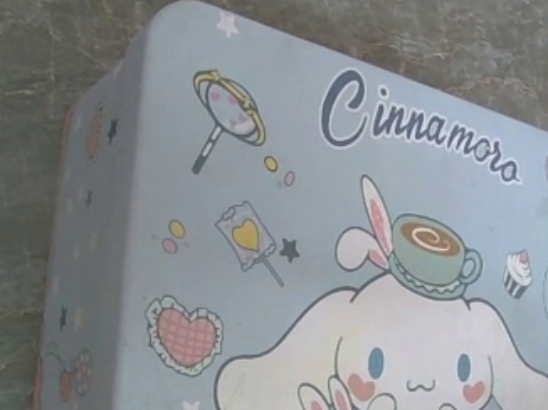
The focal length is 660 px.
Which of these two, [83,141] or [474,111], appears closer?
[83,141]

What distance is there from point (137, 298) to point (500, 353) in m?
0.12

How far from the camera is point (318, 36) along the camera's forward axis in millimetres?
280

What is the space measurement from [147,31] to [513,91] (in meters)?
0.25

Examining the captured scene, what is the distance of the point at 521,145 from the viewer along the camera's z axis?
0.22m

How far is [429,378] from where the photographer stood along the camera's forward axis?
18.4 cm

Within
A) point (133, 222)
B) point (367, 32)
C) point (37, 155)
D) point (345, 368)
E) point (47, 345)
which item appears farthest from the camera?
point (367, 32)

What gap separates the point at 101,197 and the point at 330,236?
0.06 meters

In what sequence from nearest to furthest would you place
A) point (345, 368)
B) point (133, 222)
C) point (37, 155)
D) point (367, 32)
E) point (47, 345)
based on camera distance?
1. point (133, 222)
2. point (345, 368)
3. point (47, 345)
4. point (37, 155)
5. point (367, 32)

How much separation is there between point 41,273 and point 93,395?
0.224 feet

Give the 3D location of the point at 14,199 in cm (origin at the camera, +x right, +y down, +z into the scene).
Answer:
(-7.9, -0.2, 20.2)

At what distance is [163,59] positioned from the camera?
15.2 cm

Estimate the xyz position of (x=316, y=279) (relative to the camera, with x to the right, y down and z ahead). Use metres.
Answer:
(0.011, 0.019, 0.167)

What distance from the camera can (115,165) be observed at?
16.1cm

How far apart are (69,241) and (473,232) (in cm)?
11.9

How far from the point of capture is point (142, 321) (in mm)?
140

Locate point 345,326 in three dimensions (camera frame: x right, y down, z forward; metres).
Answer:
(0.019, 0.032, 0.170)

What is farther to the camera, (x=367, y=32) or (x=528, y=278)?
(x=367, y=32)

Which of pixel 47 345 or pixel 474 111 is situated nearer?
pixel 47 345

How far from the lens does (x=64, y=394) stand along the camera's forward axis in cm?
16.8

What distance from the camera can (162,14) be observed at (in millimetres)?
155

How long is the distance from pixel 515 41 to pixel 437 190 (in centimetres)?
19.7

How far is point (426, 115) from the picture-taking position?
197 millimetres
